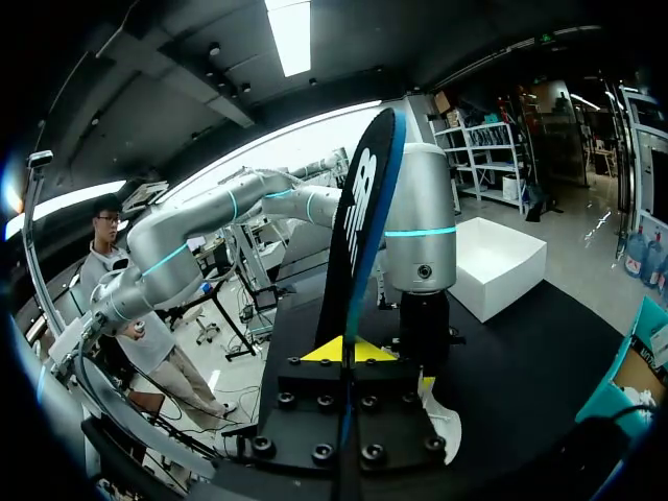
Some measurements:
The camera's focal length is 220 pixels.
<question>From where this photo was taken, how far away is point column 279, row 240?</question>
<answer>4308 mm</answer>
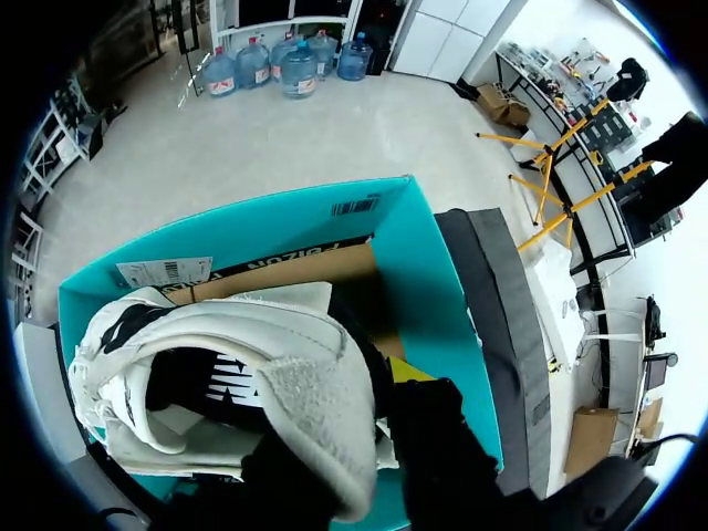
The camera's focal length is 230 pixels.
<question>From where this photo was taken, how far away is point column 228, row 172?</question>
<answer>1094 mm</answer>
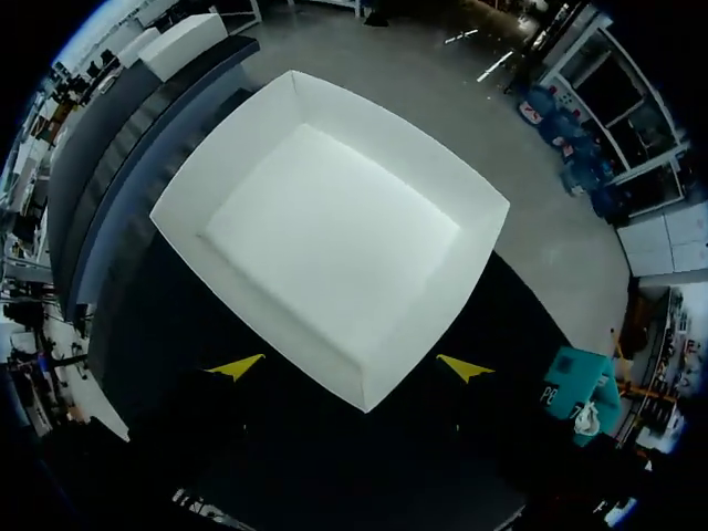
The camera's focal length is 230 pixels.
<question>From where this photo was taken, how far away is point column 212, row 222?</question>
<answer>366 mm</answer>
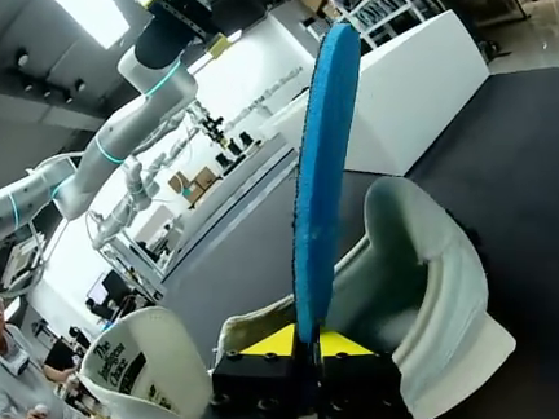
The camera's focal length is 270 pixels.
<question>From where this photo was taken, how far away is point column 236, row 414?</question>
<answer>59 mm</answer>
